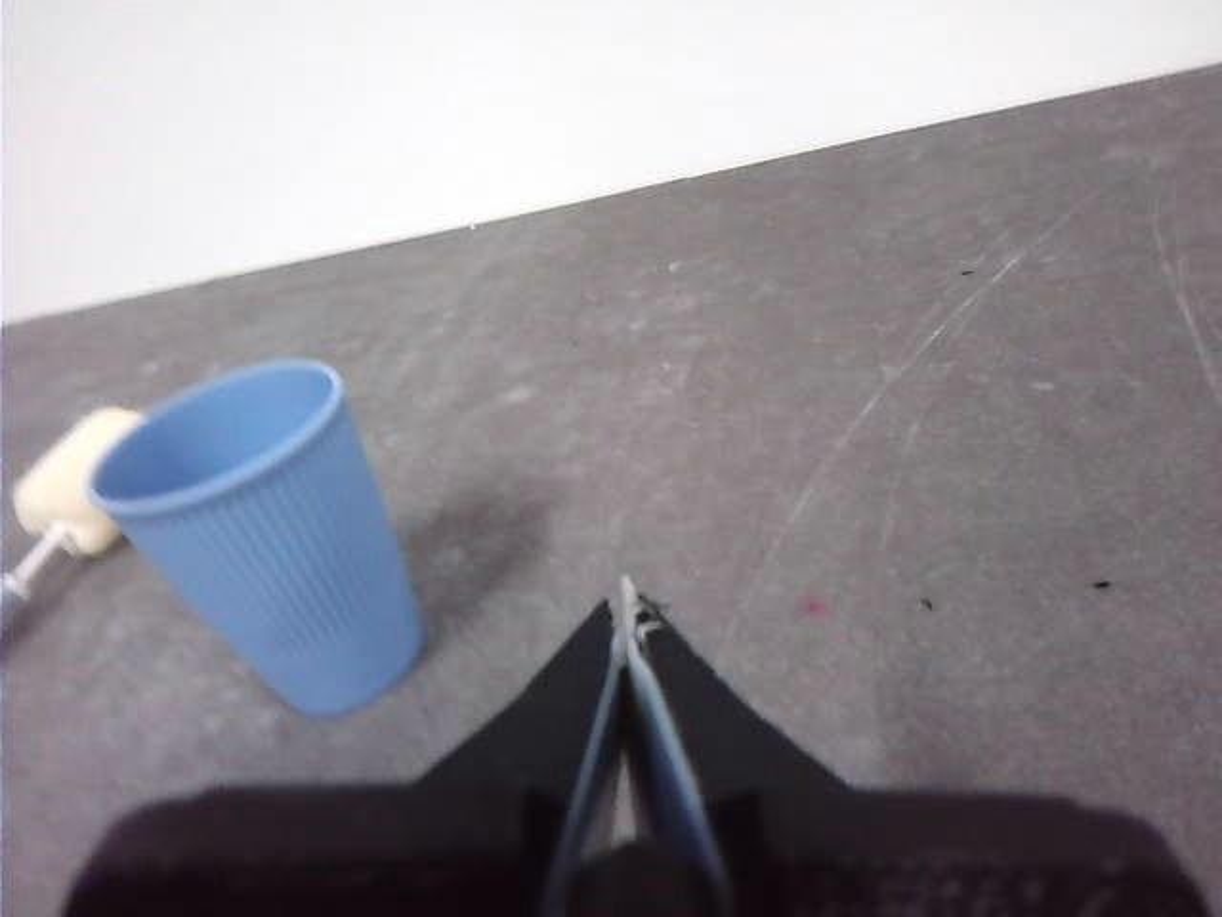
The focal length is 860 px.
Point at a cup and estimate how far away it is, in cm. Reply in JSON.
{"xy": [260, 535], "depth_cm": 25.8}
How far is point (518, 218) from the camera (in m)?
0.75
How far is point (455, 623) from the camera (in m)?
0.34
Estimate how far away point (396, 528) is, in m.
0.40
